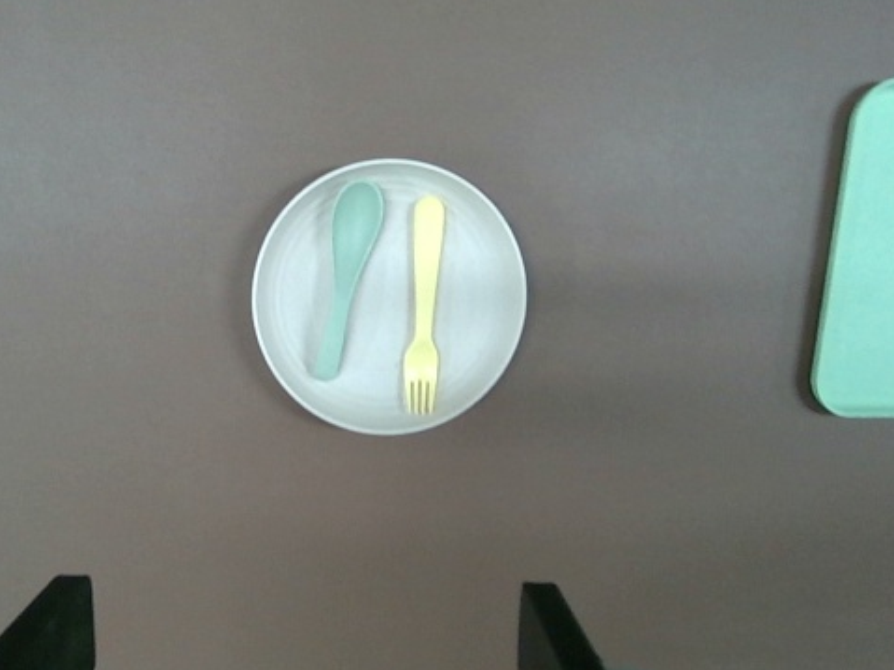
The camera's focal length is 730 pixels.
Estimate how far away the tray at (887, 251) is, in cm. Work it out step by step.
Real size ≈ 26.4 cm
Opposite edges: (877, 84), (877, 417)
Apparent size = 417 − 84 = 333 px
Depth = focal length × real size ÷ apparent size = 730 × 26.4 ÷ 333 = 57.9 cm
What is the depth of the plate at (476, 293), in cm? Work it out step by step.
Real size ≈ 20.0 cm
Opposite edges: (252, 288), (525, 306)
Apparent size = √((525 − 252)² + (306 − 288)²) = 274 px
Depth = focal length × real size ÷ apparent size = 730 × 20.0 ÷ 274 = 53.3 cm
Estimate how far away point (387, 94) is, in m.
0.519
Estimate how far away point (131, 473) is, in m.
0.545
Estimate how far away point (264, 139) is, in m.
0.515
